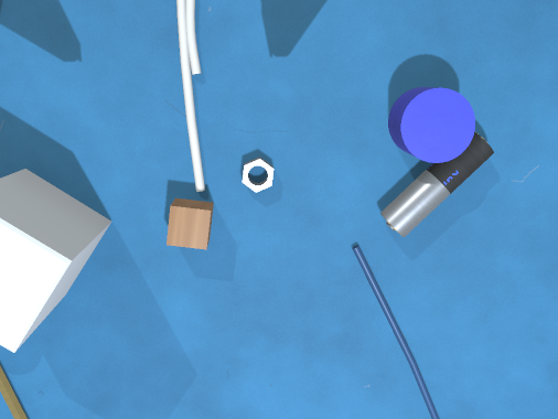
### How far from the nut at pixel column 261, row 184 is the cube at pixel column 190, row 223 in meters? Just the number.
0.043

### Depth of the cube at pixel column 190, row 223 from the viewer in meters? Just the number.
0.318

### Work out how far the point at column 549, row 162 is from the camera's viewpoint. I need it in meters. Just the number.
0.340

